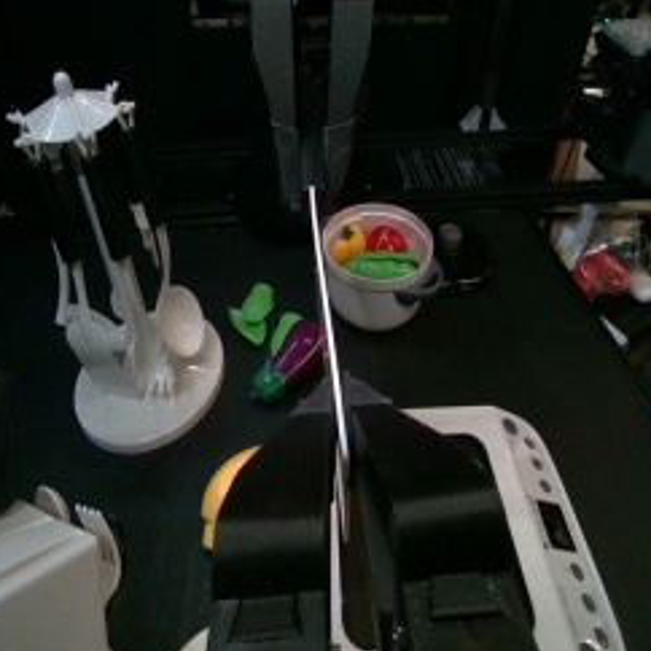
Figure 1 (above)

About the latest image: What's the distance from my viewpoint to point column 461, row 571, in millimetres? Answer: Approx. 71 mm
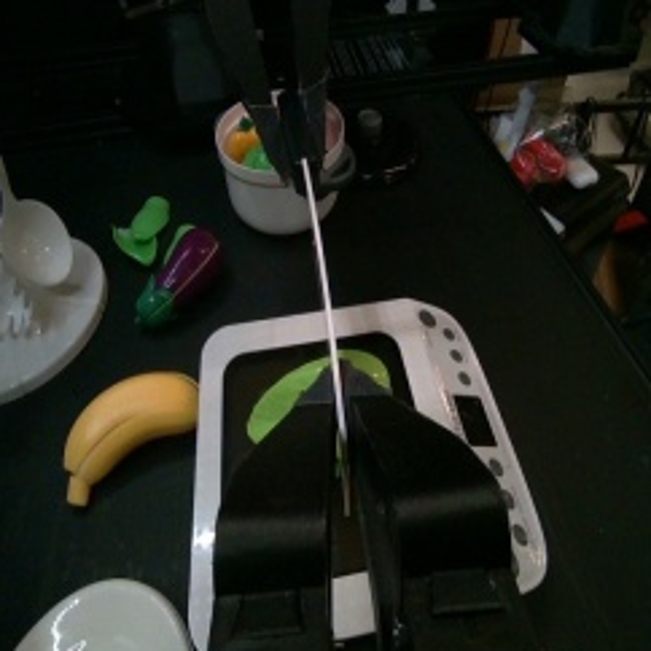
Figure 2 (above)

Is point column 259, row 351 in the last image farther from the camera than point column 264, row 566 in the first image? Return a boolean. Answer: True
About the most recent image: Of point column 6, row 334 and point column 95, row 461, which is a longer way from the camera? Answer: Point column 6, row 334
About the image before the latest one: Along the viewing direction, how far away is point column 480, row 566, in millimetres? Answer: Approx. 71 mm
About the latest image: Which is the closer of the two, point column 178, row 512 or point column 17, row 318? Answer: Point column 178, row 512
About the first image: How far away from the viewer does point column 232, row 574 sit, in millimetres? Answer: Approx. 70 mm
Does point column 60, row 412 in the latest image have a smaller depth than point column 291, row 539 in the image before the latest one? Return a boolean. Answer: False
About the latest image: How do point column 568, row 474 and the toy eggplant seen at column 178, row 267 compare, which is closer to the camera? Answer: Point column 568, row 474
